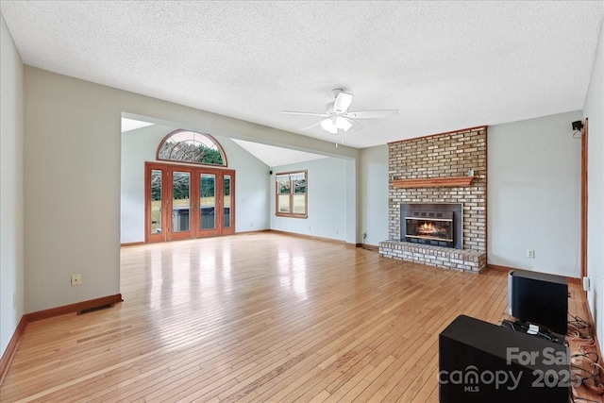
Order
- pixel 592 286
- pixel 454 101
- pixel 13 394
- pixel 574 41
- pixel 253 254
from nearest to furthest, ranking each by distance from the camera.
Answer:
pixel 13 394 < pixel 574 41 < pixel 592 286 < pixel 454 101 < pixel 253 254

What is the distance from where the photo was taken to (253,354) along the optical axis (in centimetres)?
207

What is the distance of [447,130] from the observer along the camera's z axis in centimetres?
493

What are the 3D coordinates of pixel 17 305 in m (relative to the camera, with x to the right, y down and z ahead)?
(-2.49, 0.91, 2.31)

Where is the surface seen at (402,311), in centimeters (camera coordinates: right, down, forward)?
(108, 118, 284)

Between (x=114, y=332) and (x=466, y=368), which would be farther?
(x=114, y=332)

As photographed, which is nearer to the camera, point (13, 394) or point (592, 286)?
point (13, 394)

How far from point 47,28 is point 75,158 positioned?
126 cm

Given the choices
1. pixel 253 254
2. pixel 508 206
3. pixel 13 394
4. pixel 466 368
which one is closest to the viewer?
pixel 466 368

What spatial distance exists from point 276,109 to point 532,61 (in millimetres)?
2830

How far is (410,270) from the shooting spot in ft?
14.8

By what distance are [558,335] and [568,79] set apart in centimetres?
258

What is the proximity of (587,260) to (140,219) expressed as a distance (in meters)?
8.51

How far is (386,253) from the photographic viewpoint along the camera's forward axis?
18.1ft

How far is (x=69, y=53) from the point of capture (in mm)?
2367

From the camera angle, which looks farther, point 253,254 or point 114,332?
point 253,254

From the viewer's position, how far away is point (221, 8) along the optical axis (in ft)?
5.86

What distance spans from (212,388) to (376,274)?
10.2 feet

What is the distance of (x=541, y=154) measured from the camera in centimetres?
407

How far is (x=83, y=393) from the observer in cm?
166

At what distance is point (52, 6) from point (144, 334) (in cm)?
260

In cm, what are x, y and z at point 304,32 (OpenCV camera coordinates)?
(2, -130, 204)

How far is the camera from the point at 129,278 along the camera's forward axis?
13.0 ft
